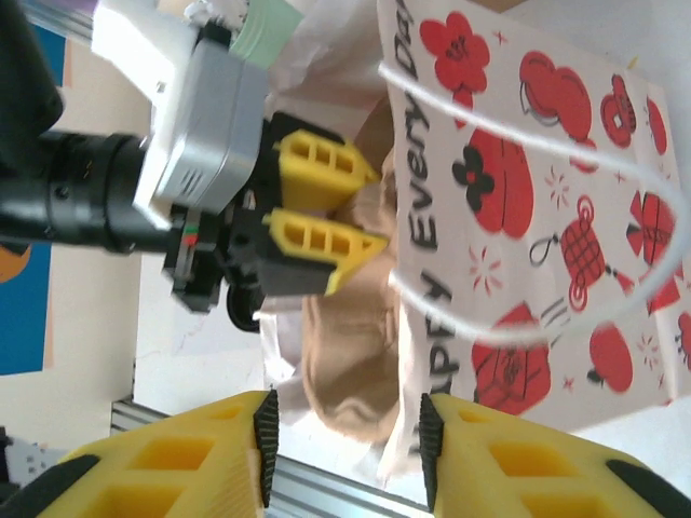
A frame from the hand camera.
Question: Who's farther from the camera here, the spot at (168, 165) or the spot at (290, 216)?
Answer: the spot at (290, 216)

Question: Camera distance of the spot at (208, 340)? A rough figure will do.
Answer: 67 cm

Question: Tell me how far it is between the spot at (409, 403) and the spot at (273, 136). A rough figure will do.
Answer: 13 cm

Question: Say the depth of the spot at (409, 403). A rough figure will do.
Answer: 14 cm

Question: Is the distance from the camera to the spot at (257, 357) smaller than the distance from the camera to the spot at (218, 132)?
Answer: no

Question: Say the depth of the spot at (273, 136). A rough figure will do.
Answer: 20 cm

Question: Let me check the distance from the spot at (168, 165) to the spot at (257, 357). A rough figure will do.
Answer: 50 cm

